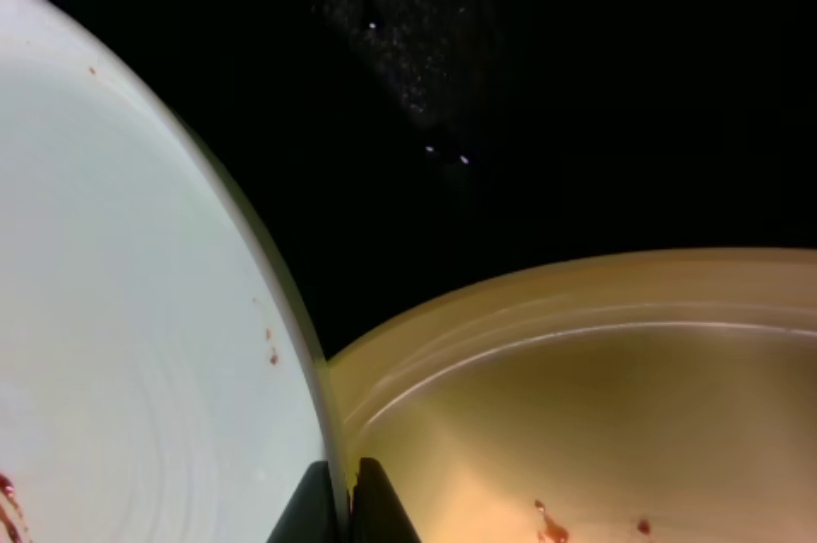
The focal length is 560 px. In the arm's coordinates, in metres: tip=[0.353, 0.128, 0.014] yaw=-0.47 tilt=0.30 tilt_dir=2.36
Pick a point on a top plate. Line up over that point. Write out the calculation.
Top plate: pixel (11, 193)
Where the gripper would land: (364, 447)
Error right in the image ~ -0.083 m
Error up in the image ~ 0.048 m
Image right, in the arm's axes = (cos(yaw), sin(yaw)) = (cos(-0.47), sin(-0.47)) = (0.892, -0.453)
Image up, in the arm's axes = (-sin(yaw), cos(yaw)) = (0.453, 0.892)
Move = error right * image right + error up * image up = -0.083 * (0.892, -0.453) + 0.048 * (0.453, 0.892) = (-0.052, 0.080) m
New position = tip + move = (0.353, 0.128) + (-0.052, 0.080) = (0.301, 0.208) m
Distance to move = sqrt((-0.052)**2 + 0.080**2) = 0.095 m
Already lined up (within 0.02 m)? 0.095 >= 0.02, so no
